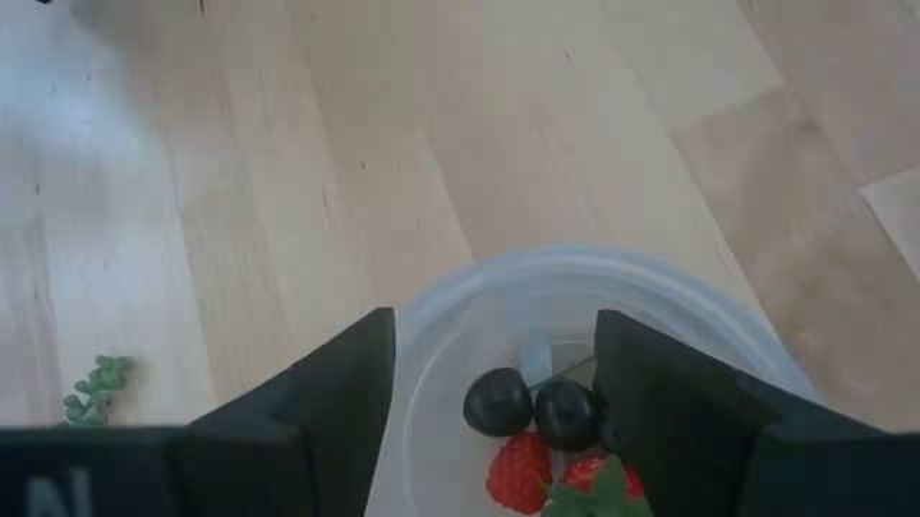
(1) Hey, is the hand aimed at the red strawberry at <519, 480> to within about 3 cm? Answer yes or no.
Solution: no
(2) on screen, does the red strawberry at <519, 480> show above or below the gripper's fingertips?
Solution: below
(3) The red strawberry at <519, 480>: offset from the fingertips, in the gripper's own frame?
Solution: 1.0 cm right, 7.1 cm down, 2.5 cm forward
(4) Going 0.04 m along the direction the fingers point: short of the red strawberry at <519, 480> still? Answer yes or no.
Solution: no
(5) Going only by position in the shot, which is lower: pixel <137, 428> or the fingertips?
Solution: pixel <137, 428>
